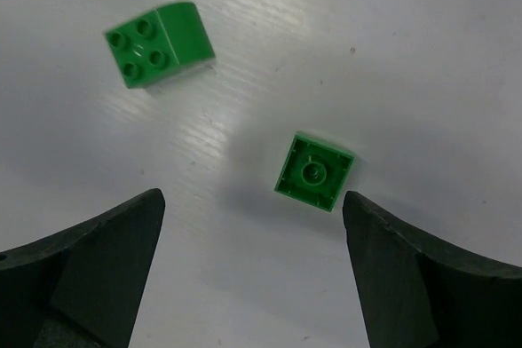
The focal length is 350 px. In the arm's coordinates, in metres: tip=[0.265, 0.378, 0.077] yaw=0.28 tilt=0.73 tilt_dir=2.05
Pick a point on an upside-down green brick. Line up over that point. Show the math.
Upside-down green brick: pixel (314, 171)
Going straight down, the gripper lands at: (273, 171)
Offset right in the picture ~ 0.024 m
Offset up in the picture ~ 0.004 m
Picture right, in the arm's axes = (cos(yaw), sin(yaw)) = (cos(0.28), sin(0.28)) = (0.961, 0.276)
Picture up, in the arm's axes = (-sin(yaw), cos(yaw)) = (-0.276, 0.961)
Move = offset right * picture right + offset up * picture up = 0.024 * (0.961, 0.276) + 0.004 * (-0.276, 0.961) = (0.022, 0.010) m
Goal = tip + move = (0.265, 0.378) + (0.022, 0.010) = (0.287, 0.388) m
Length of the move = sqrt(0.022**2 + 0.010**2) = 0.024 m
Lined up before the move (within 0.02 m)? 0.024 >= 0.02, so no
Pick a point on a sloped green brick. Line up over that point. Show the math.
Sloped green brick: pixel (158, 43)
Going straight down, the gripper lands at: (273, 171)
Offset right in the picture ~ -0.056 m
Offset up in the picture ~ 0.070 m
Picture right, in the arm's axes = (cos(yaw), sin(yaw)) = (cos(0.28), sin(0.28)) = (0.961, 0.276)
Picture up, in the arm's axes = (-sin(yaw), cos(yaw)) = (-0.276, 0.961)
Move = offset right * picture right + offset up * picture up = -0.056 * (0.961, 0.276) + 0.070 * (-0.276, 0.961) = (-0.073, 0.052) m
Goal = tip + move = (0.265, 0.378) + (-0.073, 0.052) = (0.192, 0.430) m
Length of the move = sqrt((-0.073)**2 + 0.052**2) = 0.090 m
Lined up before the move (within 0.02 m)? 0.090 >= 0.02, so no
